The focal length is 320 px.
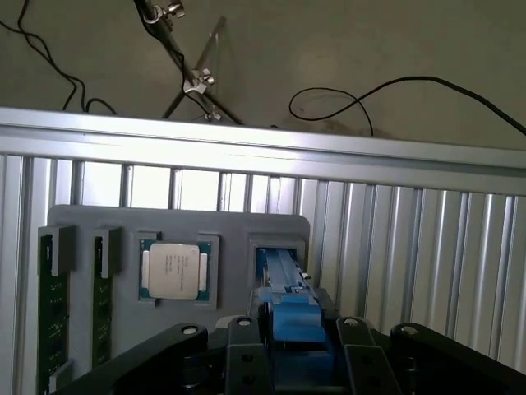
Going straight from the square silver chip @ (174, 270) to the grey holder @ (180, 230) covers 1.2 inches.
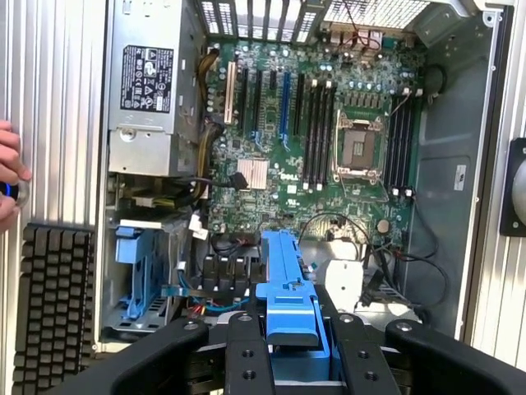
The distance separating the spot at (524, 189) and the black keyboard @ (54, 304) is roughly 29.4 inches.
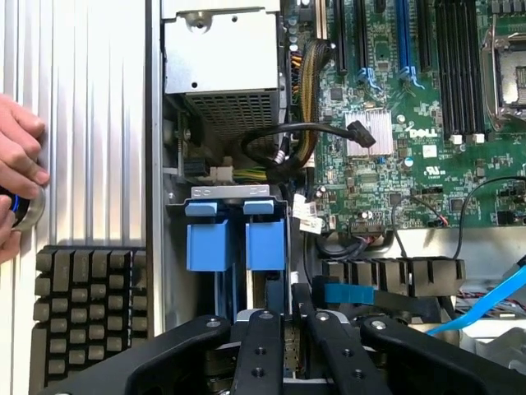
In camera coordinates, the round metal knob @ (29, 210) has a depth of 12.9 inches.
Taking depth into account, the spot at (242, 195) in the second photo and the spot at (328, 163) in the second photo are 5.4 inches apart.
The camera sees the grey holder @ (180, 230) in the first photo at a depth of 9.9 inches.
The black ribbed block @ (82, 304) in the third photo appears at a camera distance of 12.2 inches.
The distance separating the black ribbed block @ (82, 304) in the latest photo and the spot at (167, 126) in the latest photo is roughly 8.7 inches.
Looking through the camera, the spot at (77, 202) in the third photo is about 13.6 inches away.
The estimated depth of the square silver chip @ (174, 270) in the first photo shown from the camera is 9.5 inches.
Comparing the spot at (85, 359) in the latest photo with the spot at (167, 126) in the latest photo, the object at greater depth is the spot at (85, 359) in the latest photo.
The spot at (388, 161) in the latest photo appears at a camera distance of 12.2 inches.
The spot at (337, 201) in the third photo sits 12.2 inches from the camera.
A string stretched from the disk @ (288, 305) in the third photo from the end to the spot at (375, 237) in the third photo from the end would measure 6.8 inches.
